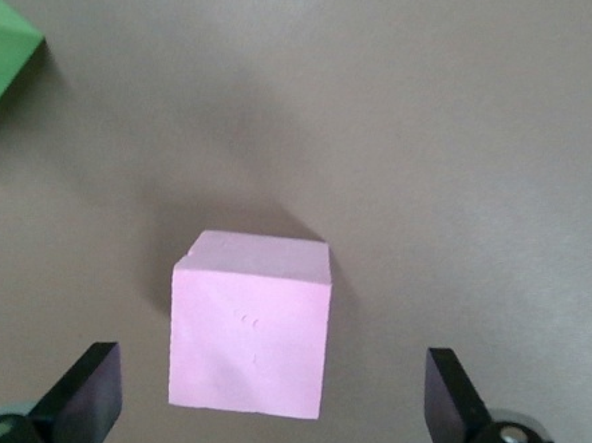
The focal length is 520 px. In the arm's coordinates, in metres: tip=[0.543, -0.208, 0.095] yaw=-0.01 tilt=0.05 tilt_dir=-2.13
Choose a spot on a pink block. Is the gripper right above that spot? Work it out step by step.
Pink block: pixel (251, 295)
Where the gripper would land: (283, 320)
Offset right in the image ≈ -0.012 m
Offset up in the image ≈ 0.011 m
Image right, in the arm's axes = (cos(yaw), sin(yaw)) = (cos(-0.01), sin(-0.01)) = (1.000, -0.010)
Image up, in the arm's axes = (-sin(yaw), cos(yaw)) = (0.010, 1.000)
Move = offset right × image right + offset up × image up = -0.012 × (1.000, -0.010) + 0.011 × (0.010, 1.000) = (-0.012, 0.011) m
Goal = tip + move = (0.543, -0.208) + (-0.012, 0.011) = (0.531, -0.197) m
Length of the move = √((-0.012)² + 0.011²) = 0.016 m
Lined up (within 0.02 m)? 0.016 < 0.02, so yes
